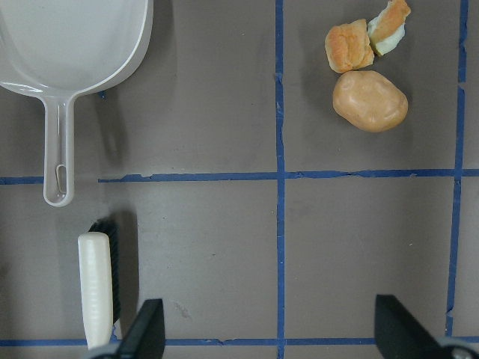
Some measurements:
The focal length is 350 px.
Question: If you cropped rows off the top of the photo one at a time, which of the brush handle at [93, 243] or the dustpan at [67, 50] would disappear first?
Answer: the dustpan

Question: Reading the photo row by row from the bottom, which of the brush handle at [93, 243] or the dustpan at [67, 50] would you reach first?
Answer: the brush handle

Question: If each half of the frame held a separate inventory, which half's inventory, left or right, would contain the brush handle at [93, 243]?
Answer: left

